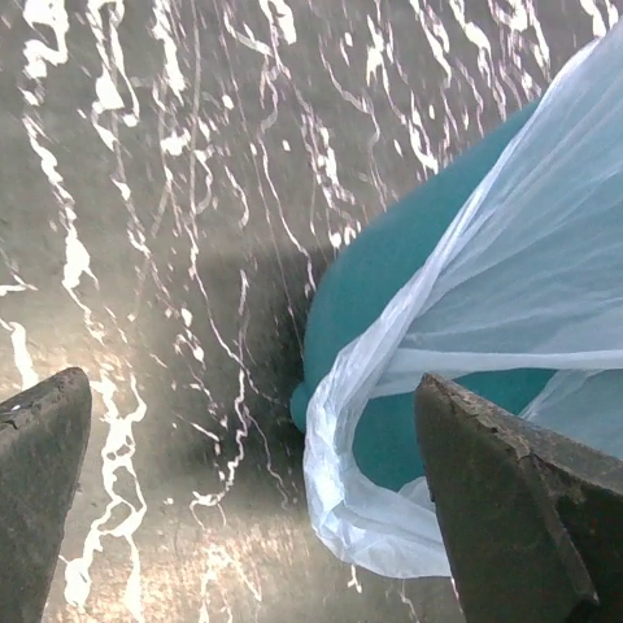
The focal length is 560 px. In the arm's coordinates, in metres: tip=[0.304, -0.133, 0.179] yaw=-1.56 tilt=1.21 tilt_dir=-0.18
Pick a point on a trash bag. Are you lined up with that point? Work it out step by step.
Trash bag: at (619, 271)
Going straight down, the gripper lands at: (112, 433)
Gap right in the picture ≈ 0.076 m
Gap up in the picture ≈ 0.025 m
Picture right, in the arm's axes = (cos(yaw), sin(yaw)) = (cos(-1.56), sin(-1.56)) = (0.011, -1.000)
Picture up, in the arm's axes = (-sin(yaw), cos(yaw)) = (1.000, 0.011)
Move = gap right × picture right + gap up × picture up = 0.076 × (0.011, -1.000) + 0.025 × (1.000, 0.011) = (0.026, -0.076) m
Goal = tip + move = (0.304, -0.133) + (0.026, -0.076) = (0.330, -0.209) m
Distance to move = √(0.026² + (-0.076)²) = 0.080 m
Lined up (within 0.02 m)? 0.080 ≥ 0.02, so no
